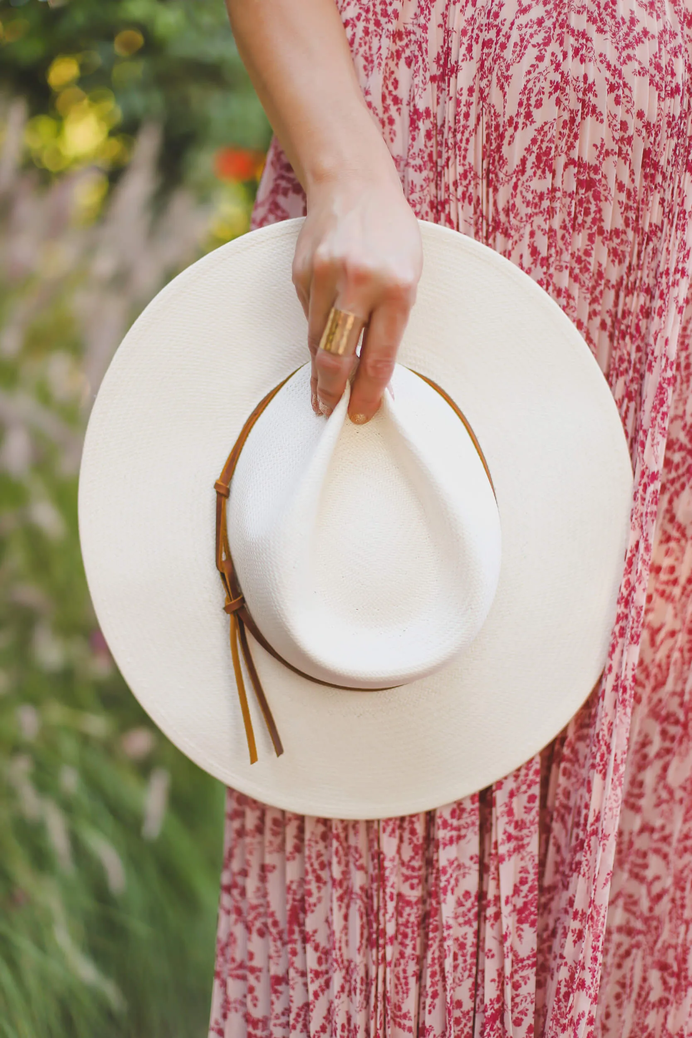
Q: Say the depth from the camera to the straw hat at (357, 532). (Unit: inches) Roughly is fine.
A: ~29 inches
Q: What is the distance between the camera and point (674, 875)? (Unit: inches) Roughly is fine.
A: ~34 inches
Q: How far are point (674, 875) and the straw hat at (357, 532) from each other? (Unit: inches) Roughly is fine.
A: ~13 inches
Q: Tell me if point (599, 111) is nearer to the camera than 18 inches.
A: Nope
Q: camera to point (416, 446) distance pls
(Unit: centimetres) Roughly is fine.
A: ~73 centimetres
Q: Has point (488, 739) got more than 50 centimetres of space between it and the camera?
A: Yep
